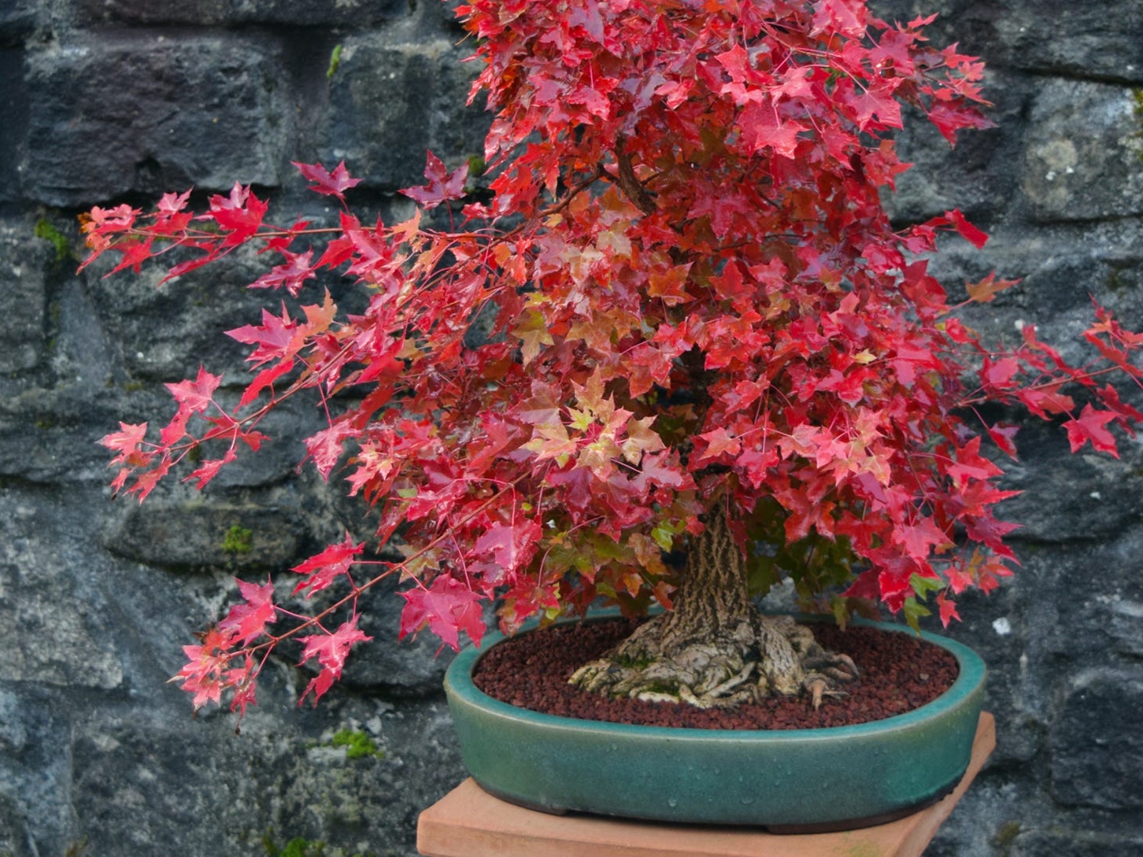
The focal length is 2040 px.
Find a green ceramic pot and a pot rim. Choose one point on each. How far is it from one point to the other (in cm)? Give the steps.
Green ceramic pot: at (720, 758), depth ≈ 145.9 cm
Pot rim: at (747, 736), depth ≈ 146.2 cm
Gap in the image plane ≈ 2.5 cm
Depth gap = 146.2 − 145.9 = 0.3 cm
Total distance = √(gap in the image plane² + depth gap²) = √(2.5² + 0.3²) = 2.5 cm
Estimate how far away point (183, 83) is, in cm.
197.7
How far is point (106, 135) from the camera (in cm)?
199.8
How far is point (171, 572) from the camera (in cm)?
201.9
